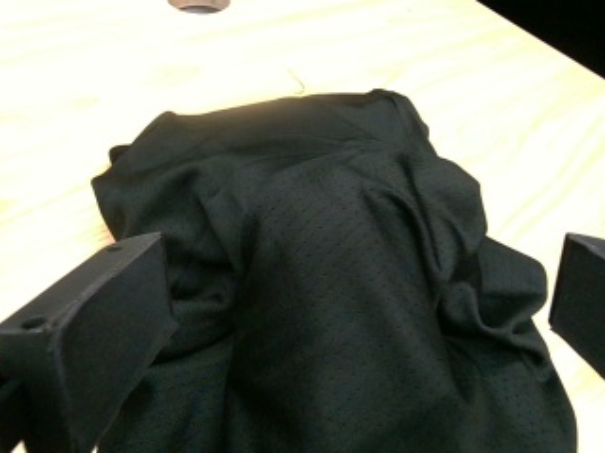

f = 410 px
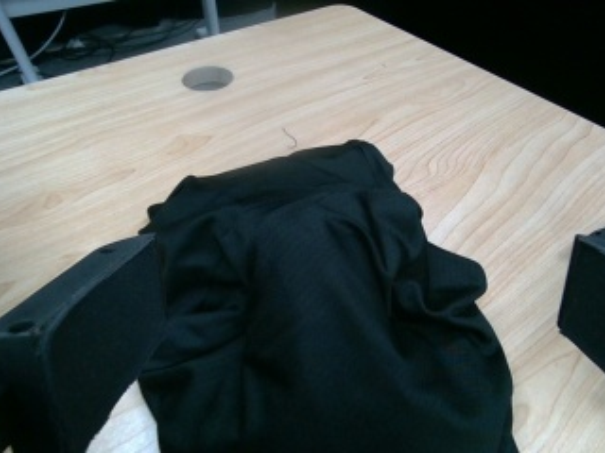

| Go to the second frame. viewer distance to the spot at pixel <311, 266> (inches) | 6.6 |
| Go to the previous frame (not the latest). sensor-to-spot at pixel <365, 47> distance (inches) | 12.6 |
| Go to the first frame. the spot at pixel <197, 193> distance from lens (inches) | 5.4 |
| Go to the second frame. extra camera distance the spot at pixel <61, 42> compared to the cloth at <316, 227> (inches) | 60.6 |
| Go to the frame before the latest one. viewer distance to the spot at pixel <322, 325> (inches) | 4.2 |
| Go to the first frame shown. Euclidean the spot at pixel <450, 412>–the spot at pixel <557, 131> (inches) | 10.1 |
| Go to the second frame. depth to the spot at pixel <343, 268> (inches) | 6.7 |
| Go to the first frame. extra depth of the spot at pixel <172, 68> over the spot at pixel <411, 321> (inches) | 6.5 |
